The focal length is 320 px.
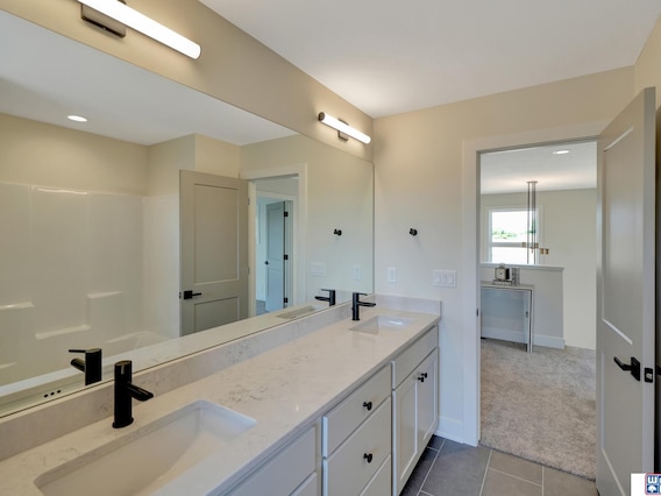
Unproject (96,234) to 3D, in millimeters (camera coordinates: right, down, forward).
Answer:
(-783, -45, 1107)

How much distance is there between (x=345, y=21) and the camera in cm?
146

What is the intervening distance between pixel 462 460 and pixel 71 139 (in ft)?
8.67

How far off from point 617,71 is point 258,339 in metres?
2.45

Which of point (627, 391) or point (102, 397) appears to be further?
point (627, 391)

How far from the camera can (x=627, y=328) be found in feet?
4.41

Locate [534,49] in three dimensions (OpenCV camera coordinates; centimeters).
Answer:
(107, -103, 162)

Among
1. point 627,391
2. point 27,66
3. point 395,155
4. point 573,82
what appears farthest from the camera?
point 395,155

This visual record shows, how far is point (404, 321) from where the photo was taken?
7.28 feet

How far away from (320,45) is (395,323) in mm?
1778

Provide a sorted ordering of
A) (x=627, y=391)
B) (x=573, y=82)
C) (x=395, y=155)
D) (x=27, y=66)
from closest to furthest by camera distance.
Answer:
(x=27, y=66)
(x=627, y=391)
(x=573, y=82)
(x=395, y=155)

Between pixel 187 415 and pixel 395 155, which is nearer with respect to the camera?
pixel 187 415

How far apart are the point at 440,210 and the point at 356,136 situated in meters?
0.81

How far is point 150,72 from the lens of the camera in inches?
47.8

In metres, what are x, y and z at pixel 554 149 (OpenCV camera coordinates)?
(2.45, -1.07, 3.37)

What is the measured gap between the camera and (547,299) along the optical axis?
413 cm

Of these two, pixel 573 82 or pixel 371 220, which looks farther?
pixel 371 220

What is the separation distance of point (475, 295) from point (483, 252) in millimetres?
5452

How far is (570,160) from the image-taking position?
382 centimetres

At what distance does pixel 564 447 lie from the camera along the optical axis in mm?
2154

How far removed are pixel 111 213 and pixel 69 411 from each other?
24.6 inches

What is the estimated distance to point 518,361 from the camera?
372cm

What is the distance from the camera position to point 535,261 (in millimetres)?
6538
